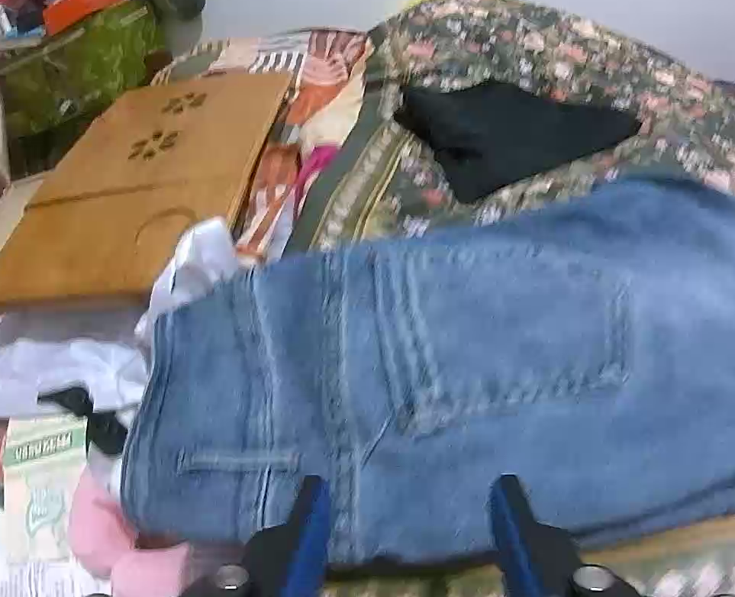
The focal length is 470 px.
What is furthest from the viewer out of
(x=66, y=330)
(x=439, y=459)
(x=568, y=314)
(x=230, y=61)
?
(x=230, y=61)

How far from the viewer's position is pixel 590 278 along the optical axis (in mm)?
246

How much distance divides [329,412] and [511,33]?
71.8 centimetres

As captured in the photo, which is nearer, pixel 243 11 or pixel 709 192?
pixel 709 192

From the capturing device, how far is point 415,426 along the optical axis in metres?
0.187

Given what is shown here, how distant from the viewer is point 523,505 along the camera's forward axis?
9.3 centimetres

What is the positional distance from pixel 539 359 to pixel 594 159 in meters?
0.304

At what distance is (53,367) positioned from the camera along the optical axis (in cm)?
43.7

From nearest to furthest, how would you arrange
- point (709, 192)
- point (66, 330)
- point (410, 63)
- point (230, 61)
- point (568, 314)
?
point (568, 314) → point (709, 192) → point (66, 330) → point (410, 63) → point (230, 61)

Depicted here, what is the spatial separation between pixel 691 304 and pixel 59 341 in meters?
0.587

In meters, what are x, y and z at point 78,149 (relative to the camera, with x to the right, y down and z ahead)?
(-0.441, -0.244, 0.597)

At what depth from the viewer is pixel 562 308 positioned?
229 millimetres

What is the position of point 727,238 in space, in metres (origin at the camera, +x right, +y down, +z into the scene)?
(0.228, -0.049, 0.237)

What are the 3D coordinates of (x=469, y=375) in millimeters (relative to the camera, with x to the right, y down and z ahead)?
(45, 33, 202)

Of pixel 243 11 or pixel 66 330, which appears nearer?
pixel 66 330

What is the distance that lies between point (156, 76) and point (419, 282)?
0.983 meters

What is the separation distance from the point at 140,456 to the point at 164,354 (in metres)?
0.062

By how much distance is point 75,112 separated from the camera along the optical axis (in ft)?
3.796

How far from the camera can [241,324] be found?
0.822 feet

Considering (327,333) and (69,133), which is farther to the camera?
(69,133)

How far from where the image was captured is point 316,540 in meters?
0.095

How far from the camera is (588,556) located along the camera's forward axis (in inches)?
5.65

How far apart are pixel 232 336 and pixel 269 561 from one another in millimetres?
177
